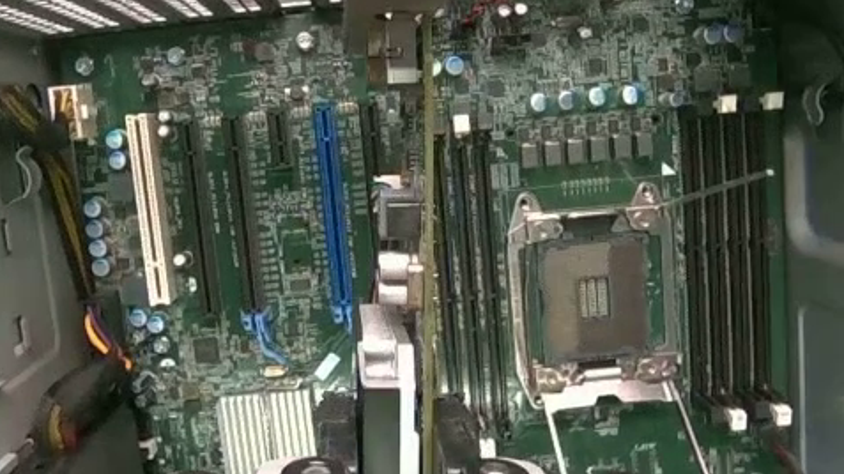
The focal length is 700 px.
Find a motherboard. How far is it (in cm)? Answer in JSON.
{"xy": [602, 110], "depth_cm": 31.5}
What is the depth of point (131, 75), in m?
0.315
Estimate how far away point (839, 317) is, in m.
0.293
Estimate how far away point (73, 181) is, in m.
0.320
